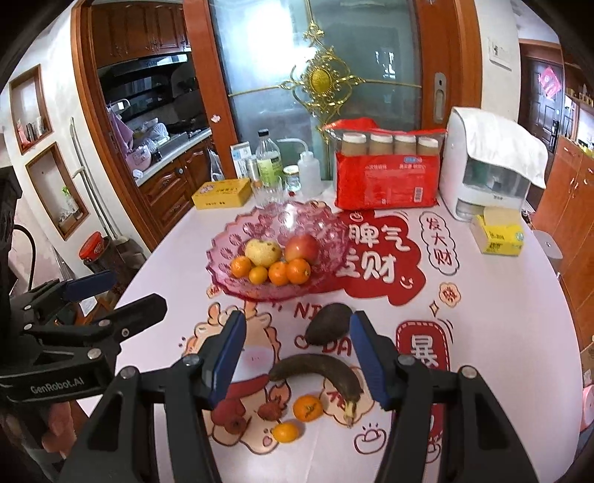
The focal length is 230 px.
Distance of the white appliance at 483,167 from camera < 6 inches? (yes/no)
Answer: no
Please tell me whether the avocado at 329,323 or the point at 320,73 is farther from the camera. Answer in a sentence.
Answer: Comparing the point at 320,73 and the avocado at 329,323, the more distant object is the point at 320,73.
is the red packet at 386,182 more distant from the lens than the reddish apple at 302,248
(yes/no)
Answer: yes
The dark banana at 319,370 vs the yellowish pear at 264,253: is the first one farther from the camera? (yes/no)
Answer: no
Estimate the camera's range to the point at 191,256. Roughly is fine. Answer in a sentence.
Answer: The picture puts the point at 191,256 at a depth of 21 inches.
Quick one: depth of the point at 390,257? Roughly is fine. Answer in a sentence.
Answer: The point at 390,257 appears at a camera distance of 18 inches.
Quick one: depth of the point at 122,270? Roughly is fine. Answer in a sentence.
Answer: The distance from the camera to the point at 122,270 is 46 inches.
